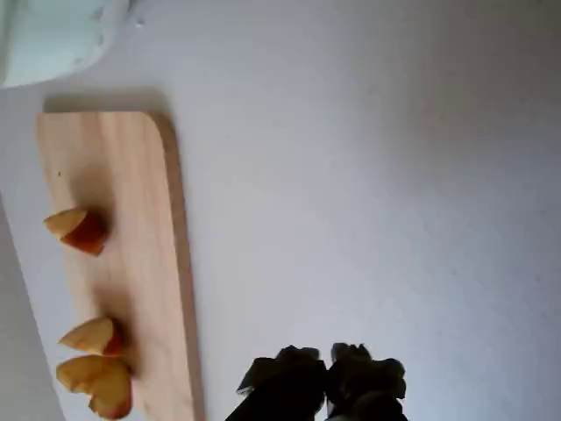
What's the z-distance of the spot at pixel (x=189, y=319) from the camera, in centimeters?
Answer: Somewhere near 19.5 centimeters.
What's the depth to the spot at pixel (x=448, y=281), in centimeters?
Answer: 10.6 centimeters, roughly.
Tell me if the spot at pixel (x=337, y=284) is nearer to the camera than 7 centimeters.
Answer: Nope.
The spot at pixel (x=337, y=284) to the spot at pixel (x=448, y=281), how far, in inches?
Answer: The distance is about 1.6 inches.
